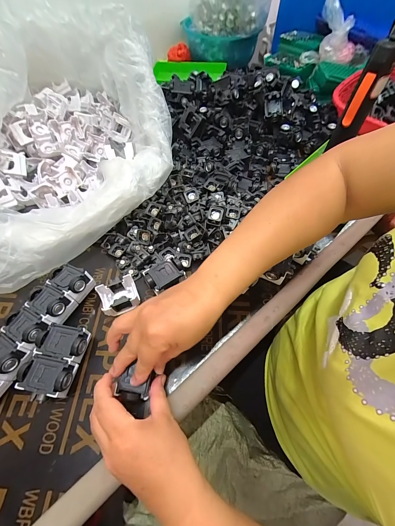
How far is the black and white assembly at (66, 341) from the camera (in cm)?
34.3
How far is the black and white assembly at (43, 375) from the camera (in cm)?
31.9
